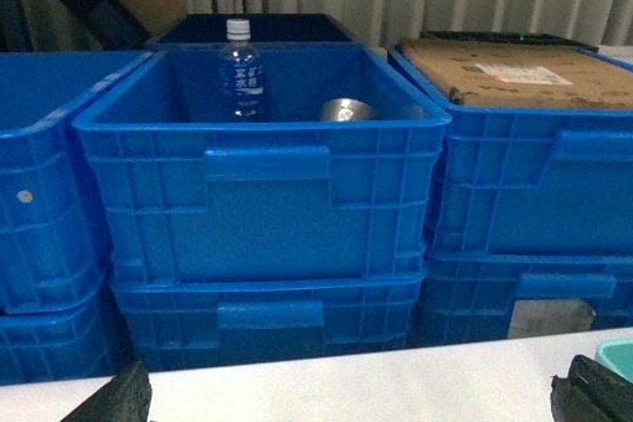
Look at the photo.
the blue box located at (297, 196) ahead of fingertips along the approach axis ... 0.331 m
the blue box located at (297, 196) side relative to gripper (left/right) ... Left
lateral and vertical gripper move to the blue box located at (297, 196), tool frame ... 0.021 m left, 0.109 m down
